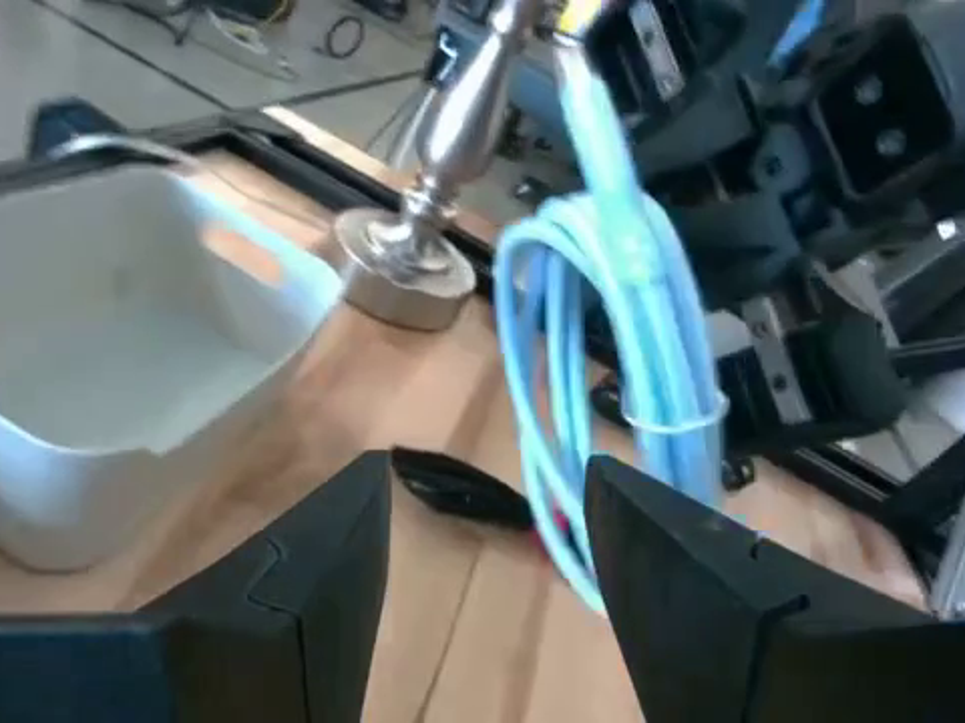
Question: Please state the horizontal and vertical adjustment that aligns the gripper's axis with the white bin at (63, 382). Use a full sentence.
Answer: The in-plane displacement from the gripper axis to the white bin at (63, 382) amounts to 19.7 cm left and 6.3 cm down.

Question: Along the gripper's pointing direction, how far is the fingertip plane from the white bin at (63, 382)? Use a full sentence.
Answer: The forward offset of the white bin at (63, 382) from the gripper's fingertips along the approach axis is 20.9 cm.

